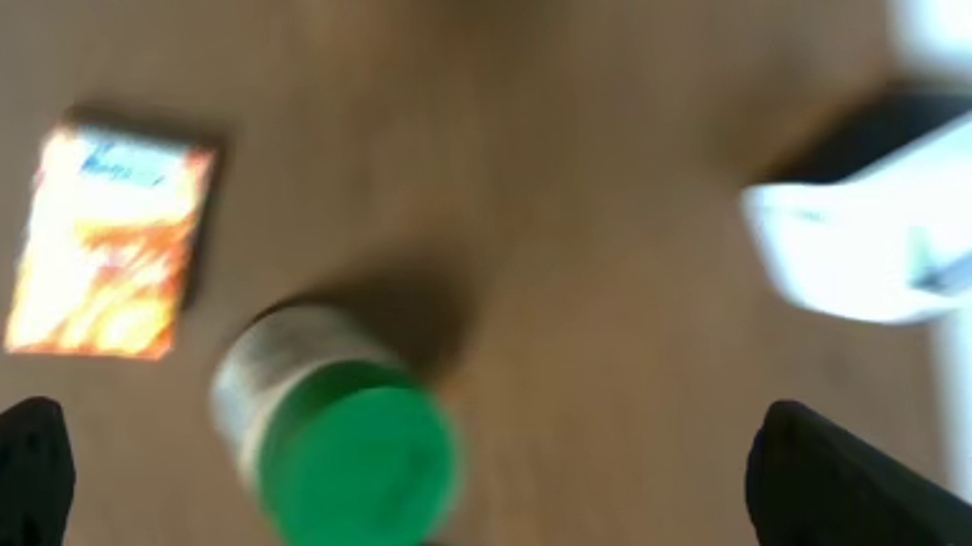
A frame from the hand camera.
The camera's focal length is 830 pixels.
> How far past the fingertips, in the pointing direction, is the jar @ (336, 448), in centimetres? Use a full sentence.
Looking down the gripper's axis, the fingertips are behind the jar @ (336, 448) by 12.6 centimetres.
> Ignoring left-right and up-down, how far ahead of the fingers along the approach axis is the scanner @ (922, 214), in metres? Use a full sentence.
Ignoring sideways offset, the scanner @ (922, 214) is ahead of the fingertips along the gripper's axis by 0.273 metres.
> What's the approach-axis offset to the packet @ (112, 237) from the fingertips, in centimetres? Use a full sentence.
The along-axis distance from the fingertips to the packet @ (112, 237) works out to 17.8 centimetres.
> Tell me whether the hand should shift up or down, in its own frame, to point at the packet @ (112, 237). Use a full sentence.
For pointing at the packet @ (112, 237), the required vertical shift in the gripper frame is down.
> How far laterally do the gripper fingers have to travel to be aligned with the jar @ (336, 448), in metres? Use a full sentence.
With respect to the gripper tips, the lateral displacement of the jar @ (336, 448) is 0.022 metres left.
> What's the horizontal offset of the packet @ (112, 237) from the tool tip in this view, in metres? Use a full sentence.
To be in line with the packet @ (112, 237), the fingertips should slide 0.103 metres left.
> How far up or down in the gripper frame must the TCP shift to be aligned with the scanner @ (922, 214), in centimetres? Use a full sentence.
In the gripper frame, the vertical correction needed to align with the scanner @ (922, 214) is 12.8 centimetres down.
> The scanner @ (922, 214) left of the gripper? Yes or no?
No.
